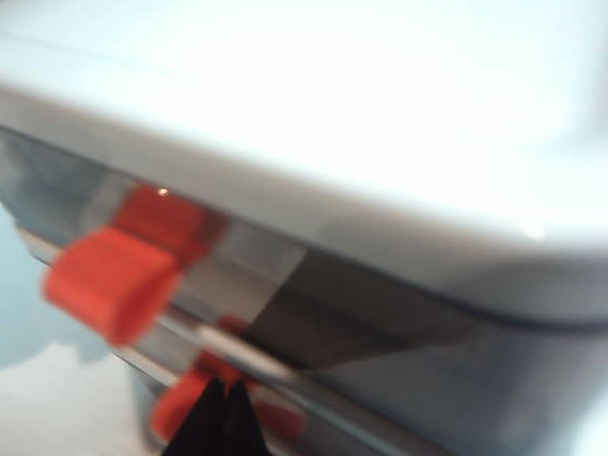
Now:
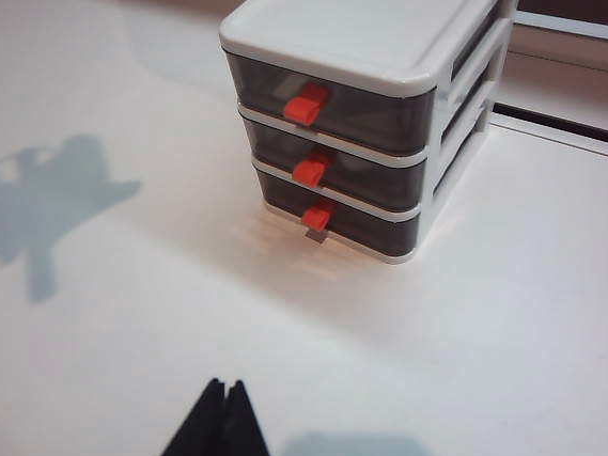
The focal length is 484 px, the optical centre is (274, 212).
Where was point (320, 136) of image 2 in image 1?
[204, 338]
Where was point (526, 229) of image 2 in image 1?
out of view
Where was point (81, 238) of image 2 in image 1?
out of view
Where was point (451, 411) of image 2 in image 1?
out of view
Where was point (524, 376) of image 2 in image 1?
out of view
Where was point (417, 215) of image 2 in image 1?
out of view
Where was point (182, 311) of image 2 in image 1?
out of view
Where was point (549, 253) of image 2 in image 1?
out of view
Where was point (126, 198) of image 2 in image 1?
out of view
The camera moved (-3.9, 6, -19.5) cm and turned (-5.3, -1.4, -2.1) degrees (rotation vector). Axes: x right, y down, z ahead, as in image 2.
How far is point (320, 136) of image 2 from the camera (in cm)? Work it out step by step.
In image 1: (204, 338)
Lens distortion: small
Without the rotation = (204, 338) rotated by (5.3, 1.4, 2.1) degrees = (214, 289)
Disparity in y = 289 - 136 = 153 px
Pixels from centre = 289 - 212 = 77 px
Depth = (focal length * move down - pixels from centre * move ahead) / disparity = (484 * 6 - 77 * (-19.5)) / 153 = (2904 - (-1501.5)) / 153 = 4405.5 / 153 = 28.8 cm
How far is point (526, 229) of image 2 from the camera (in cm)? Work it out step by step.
In image 1: out of view, so can't triangulate
Depth: about 34.9 cm
